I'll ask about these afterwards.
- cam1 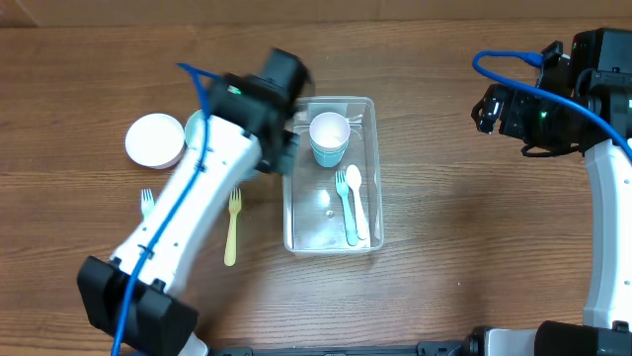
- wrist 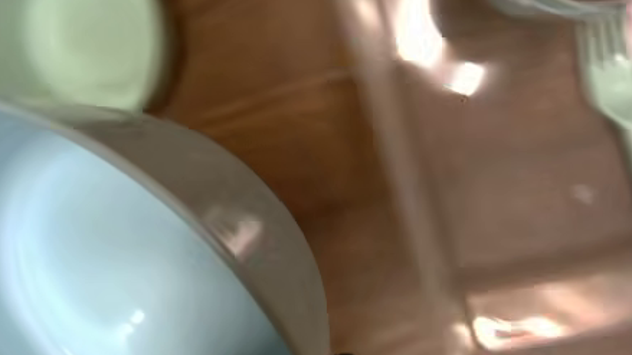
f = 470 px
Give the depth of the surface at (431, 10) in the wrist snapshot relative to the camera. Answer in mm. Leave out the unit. 253
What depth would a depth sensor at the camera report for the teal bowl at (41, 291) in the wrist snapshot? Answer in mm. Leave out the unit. 128
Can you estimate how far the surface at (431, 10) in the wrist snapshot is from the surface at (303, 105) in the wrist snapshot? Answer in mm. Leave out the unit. 87
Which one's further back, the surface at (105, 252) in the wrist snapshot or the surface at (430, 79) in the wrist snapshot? surface at (430, 79) in the wrist snapshot
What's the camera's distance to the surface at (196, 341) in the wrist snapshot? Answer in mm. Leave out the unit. 129
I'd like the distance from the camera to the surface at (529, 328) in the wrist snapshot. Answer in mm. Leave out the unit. 279
